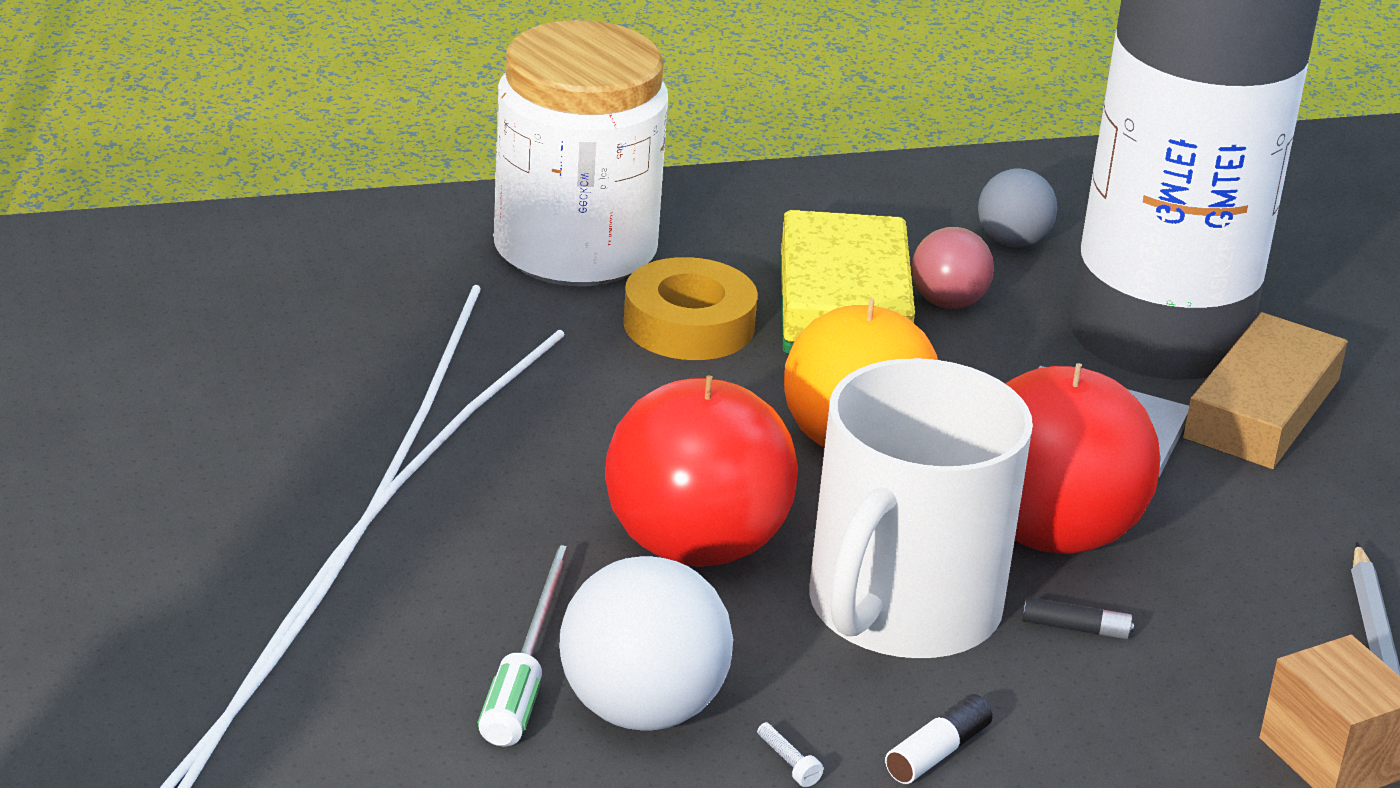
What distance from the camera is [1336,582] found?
3.979ft

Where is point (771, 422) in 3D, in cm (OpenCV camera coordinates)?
(2.9, 1.2, 116.8)

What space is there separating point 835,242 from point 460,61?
5.437ft

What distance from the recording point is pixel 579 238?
135.5 centimetres

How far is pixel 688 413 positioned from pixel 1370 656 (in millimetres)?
287

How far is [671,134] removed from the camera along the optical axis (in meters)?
2.871

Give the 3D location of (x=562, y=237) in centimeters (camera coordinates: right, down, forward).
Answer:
(-6.6, -7.5, 135.5)

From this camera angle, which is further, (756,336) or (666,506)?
(756,336)

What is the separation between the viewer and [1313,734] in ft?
3.575

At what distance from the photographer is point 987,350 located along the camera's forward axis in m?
1.353

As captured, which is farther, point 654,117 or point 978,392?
point 654,117

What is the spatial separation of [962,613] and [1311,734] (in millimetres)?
146

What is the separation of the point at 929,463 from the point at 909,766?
0.162 m

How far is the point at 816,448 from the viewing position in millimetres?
1272

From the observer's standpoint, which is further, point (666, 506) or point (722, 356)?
point (722, 356)

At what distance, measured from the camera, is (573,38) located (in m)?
1.359

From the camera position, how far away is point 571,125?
1324 mm
